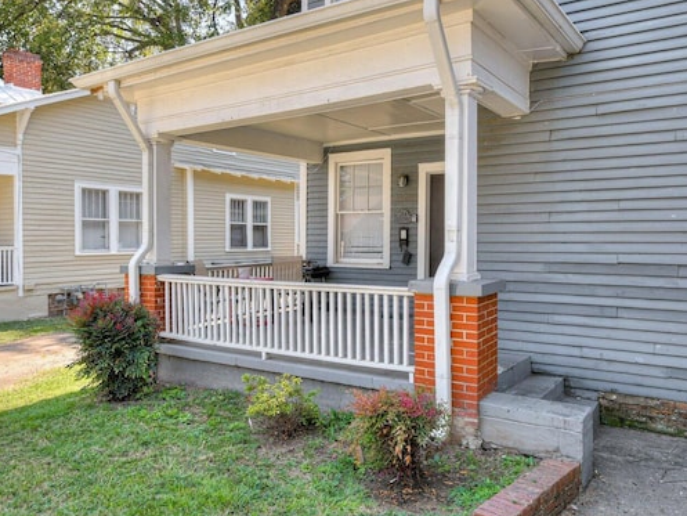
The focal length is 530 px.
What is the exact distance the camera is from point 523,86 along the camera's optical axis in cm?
517

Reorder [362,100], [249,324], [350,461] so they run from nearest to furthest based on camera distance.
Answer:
[350,461]
[362,100]
[249,324]

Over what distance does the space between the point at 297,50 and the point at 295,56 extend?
104 millimetres

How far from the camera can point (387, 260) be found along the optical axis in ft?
23.8

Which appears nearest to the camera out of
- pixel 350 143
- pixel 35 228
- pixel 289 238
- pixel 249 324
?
pixel 249 324

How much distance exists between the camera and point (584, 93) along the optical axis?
17.0 feet

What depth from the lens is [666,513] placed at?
341cm

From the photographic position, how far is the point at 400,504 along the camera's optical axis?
3342mm

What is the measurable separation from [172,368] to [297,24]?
12.9 ft

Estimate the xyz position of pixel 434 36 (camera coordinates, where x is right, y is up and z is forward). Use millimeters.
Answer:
(655, 1589, 3786)

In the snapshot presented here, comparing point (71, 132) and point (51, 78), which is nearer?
point (71, 132)

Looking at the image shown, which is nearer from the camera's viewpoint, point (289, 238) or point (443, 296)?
point (443, 296)

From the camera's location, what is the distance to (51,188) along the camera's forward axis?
37.9 ft

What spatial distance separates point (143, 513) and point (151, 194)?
3754 millimetres

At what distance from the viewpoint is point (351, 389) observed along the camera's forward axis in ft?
15.4

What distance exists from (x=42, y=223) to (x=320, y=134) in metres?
7.46

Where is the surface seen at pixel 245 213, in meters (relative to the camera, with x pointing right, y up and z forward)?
(-2.90, 1.31, 15.63)

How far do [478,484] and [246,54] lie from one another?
407cm

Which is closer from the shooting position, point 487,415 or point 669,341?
point 487,415

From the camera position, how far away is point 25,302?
11.2m

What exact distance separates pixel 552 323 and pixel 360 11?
11.6 ft

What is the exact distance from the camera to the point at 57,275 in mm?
11656

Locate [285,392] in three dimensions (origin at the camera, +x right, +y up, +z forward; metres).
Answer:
(-0.48, -1.11, 4.42)
